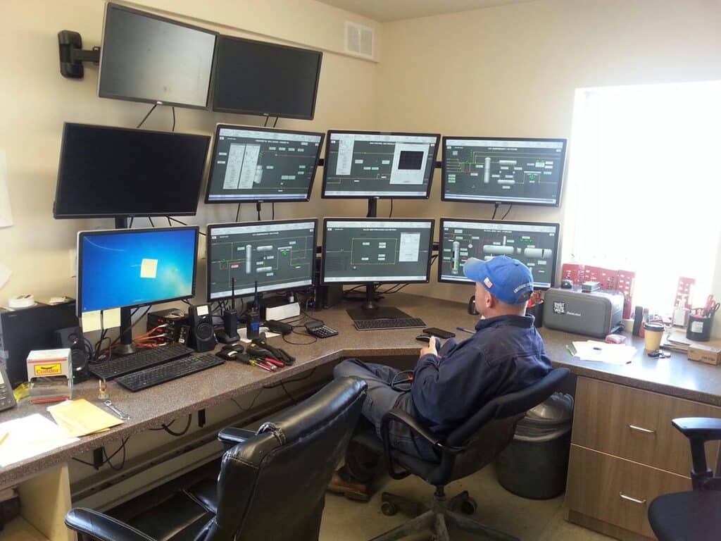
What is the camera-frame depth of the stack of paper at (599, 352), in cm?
250.0
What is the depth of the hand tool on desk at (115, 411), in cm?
177.0
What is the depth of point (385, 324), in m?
2.81
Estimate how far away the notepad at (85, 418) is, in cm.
170.4
